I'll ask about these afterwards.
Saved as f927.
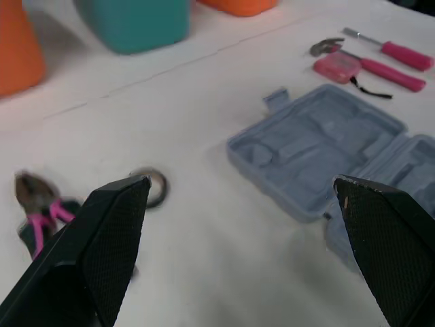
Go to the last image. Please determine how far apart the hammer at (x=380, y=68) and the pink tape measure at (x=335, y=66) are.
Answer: 7.6 cm
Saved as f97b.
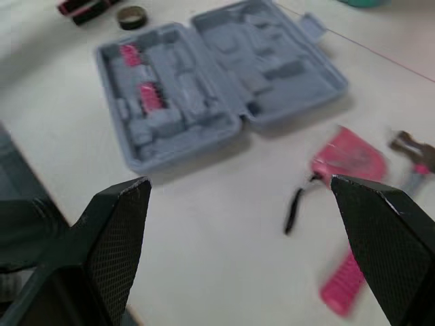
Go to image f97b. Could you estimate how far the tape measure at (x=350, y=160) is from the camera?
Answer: 25.5 cm
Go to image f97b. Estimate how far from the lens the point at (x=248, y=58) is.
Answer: 33.7 cm
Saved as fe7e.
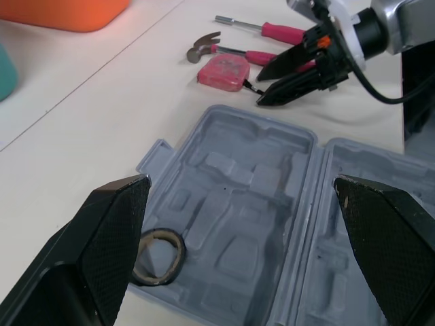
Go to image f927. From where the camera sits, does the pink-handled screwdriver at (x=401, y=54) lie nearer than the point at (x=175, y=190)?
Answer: No
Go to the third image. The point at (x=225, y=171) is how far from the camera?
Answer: 24.9 cm
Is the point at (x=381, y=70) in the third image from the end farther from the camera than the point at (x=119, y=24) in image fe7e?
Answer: No
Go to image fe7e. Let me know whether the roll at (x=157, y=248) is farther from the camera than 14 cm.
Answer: Yes
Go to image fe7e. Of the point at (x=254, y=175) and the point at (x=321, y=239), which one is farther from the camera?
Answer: The point at (x=254, y=175)
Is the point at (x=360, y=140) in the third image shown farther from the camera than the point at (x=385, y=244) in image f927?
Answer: Yes
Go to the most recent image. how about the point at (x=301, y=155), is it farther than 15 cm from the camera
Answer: Yes
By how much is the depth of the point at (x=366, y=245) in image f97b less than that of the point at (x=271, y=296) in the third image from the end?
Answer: 11.9 cm
